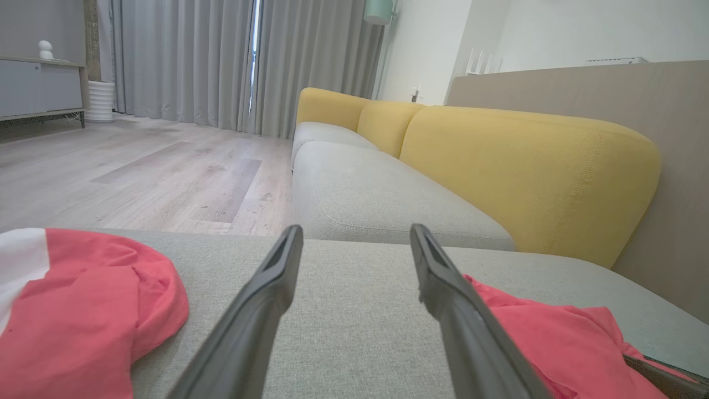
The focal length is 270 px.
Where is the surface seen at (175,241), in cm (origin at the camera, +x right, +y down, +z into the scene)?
(-23.4, 4.0, 35.2)

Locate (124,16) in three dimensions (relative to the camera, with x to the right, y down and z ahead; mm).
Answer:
(-2395, -2035, 2679)

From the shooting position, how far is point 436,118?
1344 mm

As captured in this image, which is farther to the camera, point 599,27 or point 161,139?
point 161,139

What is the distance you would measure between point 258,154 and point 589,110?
2.235 metres

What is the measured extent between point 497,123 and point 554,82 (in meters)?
0.386

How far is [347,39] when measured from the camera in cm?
323.0

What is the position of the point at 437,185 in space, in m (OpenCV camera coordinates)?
(0.317, -0.095, 1.027)

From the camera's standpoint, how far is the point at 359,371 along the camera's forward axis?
21.0 centimetres

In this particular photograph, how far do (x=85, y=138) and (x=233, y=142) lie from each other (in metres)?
1.105

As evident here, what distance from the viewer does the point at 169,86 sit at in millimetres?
3025

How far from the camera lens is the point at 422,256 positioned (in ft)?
0.287

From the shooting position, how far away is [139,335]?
0.168 metres

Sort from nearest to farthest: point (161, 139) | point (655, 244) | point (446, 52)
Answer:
point (655, 244), point (446, 52), point (161, 139)

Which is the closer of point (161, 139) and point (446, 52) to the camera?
point (446, 52)

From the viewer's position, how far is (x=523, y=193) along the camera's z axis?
780 mm

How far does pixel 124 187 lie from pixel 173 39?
99.47 inches

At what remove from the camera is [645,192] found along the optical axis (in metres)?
0.678

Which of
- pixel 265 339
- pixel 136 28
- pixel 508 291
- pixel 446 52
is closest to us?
pixel 265 339

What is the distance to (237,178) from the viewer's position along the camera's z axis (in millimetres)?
1729

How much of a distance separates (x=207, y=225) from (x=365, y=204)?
2.576ft

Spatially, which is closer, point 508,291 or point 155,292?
point 155,292

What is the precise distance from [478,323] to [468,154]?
1.094m
